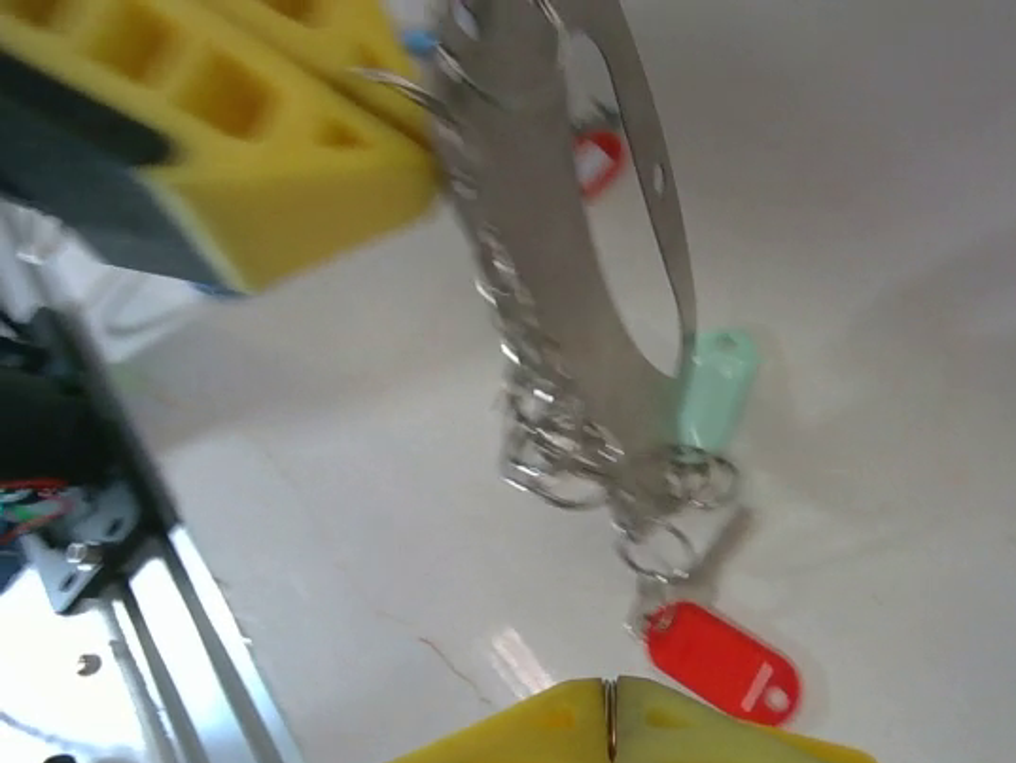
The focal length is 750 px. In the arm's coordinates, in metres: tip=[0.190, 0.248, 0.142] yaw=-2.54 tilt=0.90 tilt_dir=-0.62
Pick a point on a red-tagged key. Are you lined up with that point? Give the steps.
Red-tagged key: at (738, 673)
Where the gripper would land if lowered vertically: (798, 728)
Error right in the image ≈ -0.016 m
Error up in the image ≈ 0.014 m
Image right, in the arm's axes = (cos(yaw), sin(yaw)) = (cos(-2.54), sin(-2.54)) = (-0.824, -0.566)
Image up, in the arm's axes = (-sin(yaw), cos(yaw)) = (0.566, -0.824)
Move = error right × image right + error up × image up = -0.016 × (-0.824, -0.566) + 0.014 × (0.566, -0.824) = (0.021, -0.002) m
Target = tip + move = (0.190, 0.248) + (0.021, -0.002) = (0.211, 0.246) m
Length of the move = √(0.021² + (-0.002)²) = 0.021 m
Lined up (within 0.02 m)? 0.021 ≥ 0.02, so no
